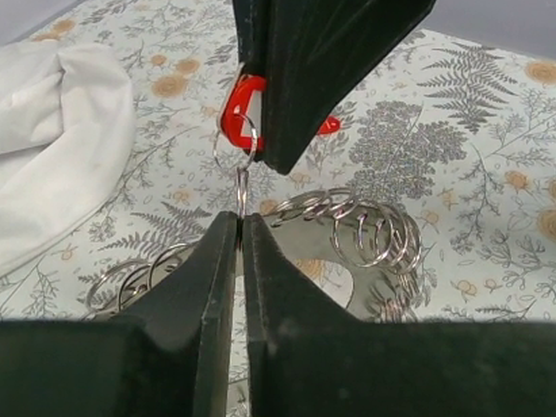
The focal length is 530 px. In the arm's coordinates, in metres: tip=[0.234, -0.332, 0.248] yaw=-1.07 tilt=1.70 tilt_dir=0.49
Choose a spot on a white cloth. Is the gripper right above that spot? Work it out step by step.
White cloth: at (20, 129)
Going straight down, the gripper lands: below the image
Offset right in the image ≈ -0.216 m
Offset up in the image ≈ 0.284 m
Image right, in the arm's axes = (cos(yaw), sin(yaw)) = (cos(-1.07), sin(-1.07)) = (0.480, -0.877)
Image up, in the arm's axes = (-sin(yaw), cos(yaw)) = (0.877, 0.480)
Move = offset right × image right + offset up × image up = -0.216 × (0.480, -0.877) + 0.284 × (0.877, 0.480) = (0.145, 0.326) m
New position = tip + move = (0.234, -0.332) + (0.145, 0.326) = (0.379, -0.006) m
Length of the move = √(0.145² + 0.326²) = 0.357 m
Lined up (within 0.02 m)? 0.357 ≥ 0.02, so no
